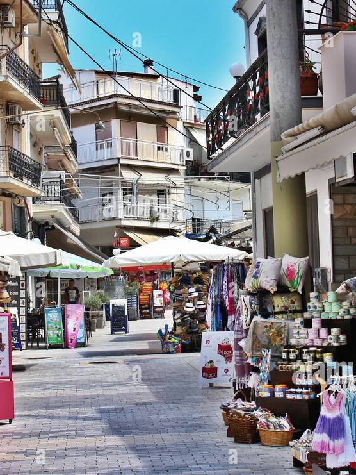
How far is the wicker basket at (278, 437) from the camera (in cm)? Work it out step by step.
Edge pixels: (259, 437), (292, 438)
Actual size ≈ 38.0 cm
Apparent size = √((292 − 259)² + (438 − 437)²) = 33 px
Focal length ≈ 810 px
Depth = focal length × actual size / apparent size = 810 × 38.0 / 33 = 932.7 cm
